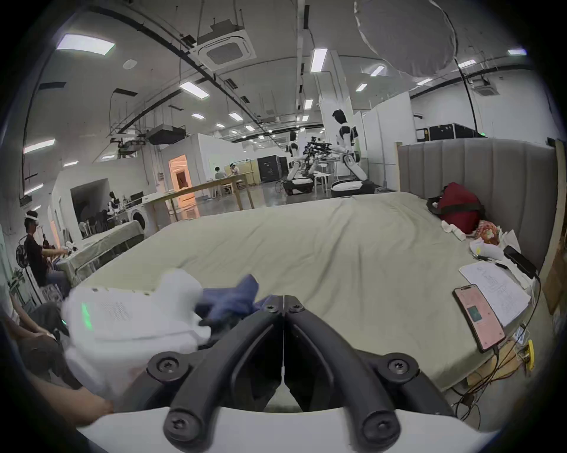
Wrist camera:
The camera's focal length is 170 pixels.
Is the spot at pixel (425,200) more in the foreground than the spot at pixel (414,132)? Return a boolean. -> true
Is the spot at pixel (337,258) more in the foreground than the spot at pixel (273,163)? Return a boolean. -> true
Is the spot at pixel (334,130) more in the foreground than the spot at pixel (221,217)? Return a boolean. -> false
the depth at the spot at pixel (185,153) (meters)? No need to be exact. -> 6.3 meters
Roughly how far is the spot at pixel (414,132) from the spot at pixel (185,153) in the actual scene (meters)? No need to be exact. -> 8.1 meters
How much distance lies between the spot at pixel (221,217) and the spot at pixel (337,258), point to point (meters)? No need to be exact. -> 1.0 meters
